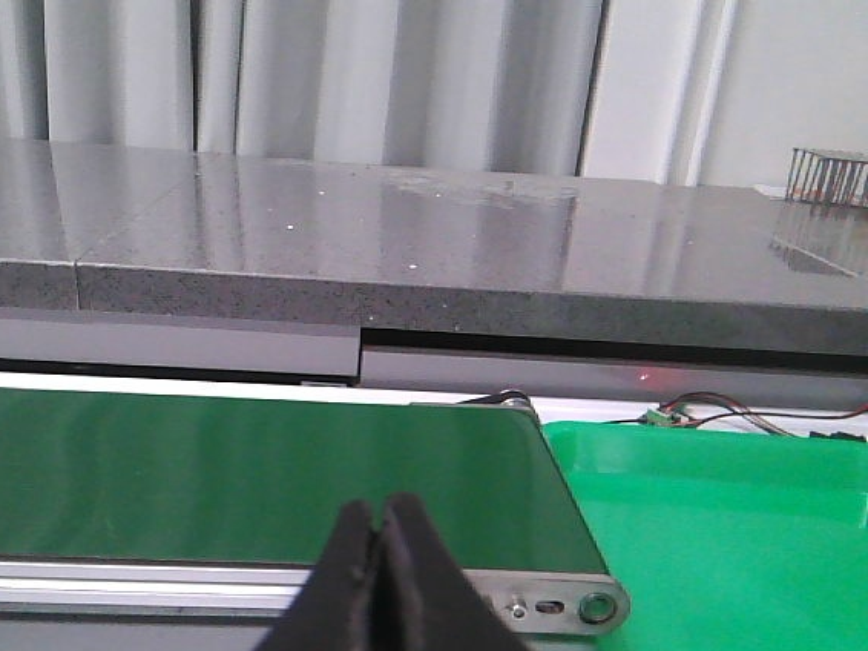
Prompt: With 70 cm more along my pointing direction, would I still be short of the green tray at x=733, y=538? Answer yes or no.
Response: no

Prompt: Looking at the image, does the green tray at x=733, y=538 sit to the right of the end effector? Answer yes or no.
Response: yes

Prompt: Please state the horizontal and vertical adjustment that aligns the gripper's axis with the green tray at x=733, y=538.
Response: right 21.6 cm, down 20.1 cm

